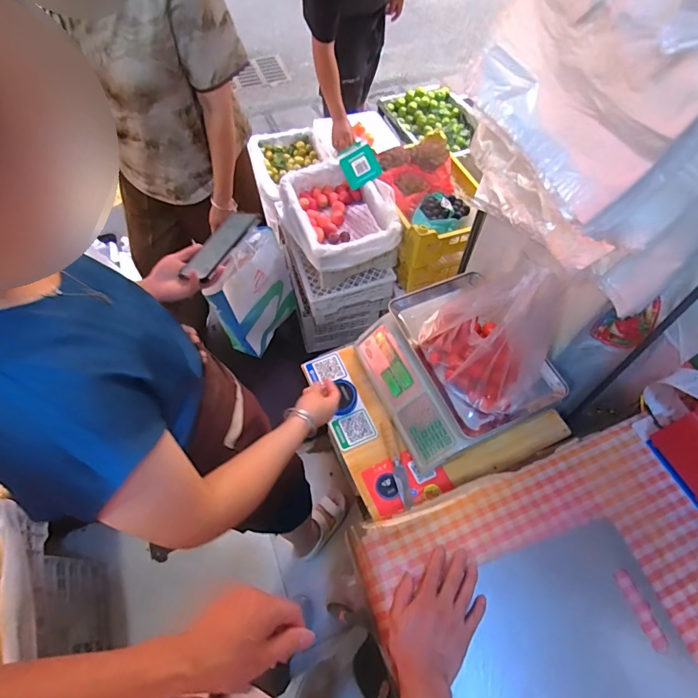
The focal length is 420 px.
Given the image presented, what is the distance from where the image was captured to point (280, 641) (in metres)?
0.421

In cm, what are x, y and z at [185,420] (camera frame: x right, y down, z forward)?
(-21.8, 9.6, 56.8)

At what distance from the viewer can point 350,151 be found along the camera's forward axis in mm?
1418

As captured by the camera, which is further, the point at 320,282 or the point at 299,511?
the point at 320,282

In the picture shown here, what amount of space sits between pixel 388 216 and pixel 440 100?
3.188ft

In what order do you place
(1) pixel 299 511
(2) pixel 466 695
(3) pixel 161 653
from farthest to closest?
(1) pixel 299 511 > (2) pixel 466 695 > (3) pixel 161 653

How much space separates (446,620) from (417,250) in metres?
0.952

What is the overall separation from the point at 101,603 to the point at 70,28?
1.443 meters

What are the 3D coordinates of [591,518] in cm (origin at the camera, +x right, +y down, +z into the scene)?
(37.4, 26.1, 65.4)

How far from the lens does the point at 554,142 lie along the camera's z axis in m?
0.526

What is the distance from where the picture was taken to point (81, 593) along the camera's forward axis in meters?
1.189

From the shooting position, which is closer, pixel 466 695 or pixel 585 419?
pixel 466 695

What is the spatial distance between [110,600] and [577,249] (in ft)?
5.127

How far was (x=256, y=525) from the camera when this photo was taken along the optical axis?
1024 mm

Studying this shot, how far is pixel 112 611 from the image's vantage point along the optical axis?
1.292m

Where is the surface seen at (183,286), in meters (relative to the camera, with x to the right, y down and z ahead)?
(-0.273, -0.104, 0.700)

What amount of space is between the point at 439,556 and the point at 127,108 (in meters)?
1.037

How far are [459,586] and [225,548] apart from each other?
1041 mm

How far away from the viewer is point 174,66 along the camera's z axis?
853 millimetres

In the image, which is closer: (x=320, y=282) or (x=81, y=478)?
(x=81, y=478)

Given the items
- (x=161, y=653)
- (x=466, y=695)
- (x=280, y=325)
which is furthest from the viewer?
(x=280, y=325)

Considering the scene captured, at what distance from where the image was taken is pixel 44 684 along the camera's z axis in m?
0.325

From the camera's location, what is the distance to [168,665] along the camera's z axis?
0.368m
